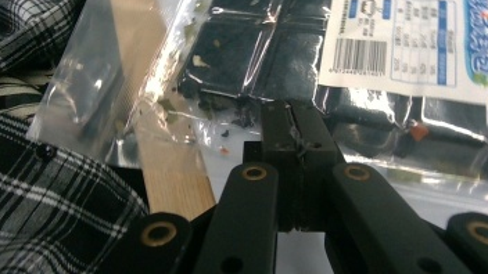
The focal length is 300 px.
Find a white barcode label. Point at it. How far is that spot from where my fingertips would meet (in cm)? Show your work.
Where the fingertips would meet: pixel (283, 125), depth ≈ 11.2 cm
White barcode label: pixel (359, 54), depth ≈ 11.7 cm
Forward = object depth − fingertip depth = 11.7 − 11.2 = 0.5 cm
Right of the fingertips ≈ 3.0 cm
Down from the fingertips ≈ -2.7 cm
Total distance = √(forward² + right² + down²) = √(0.5² + 3.0² + (-2.7)²) = 4.1 cm
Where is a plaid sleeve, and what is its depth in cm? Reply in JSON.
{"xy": [53, 208], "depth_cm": 16.6}
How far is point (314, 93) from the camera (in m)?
0.113
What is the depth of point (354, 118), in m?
0.104
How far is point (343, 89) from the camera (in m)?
0.110
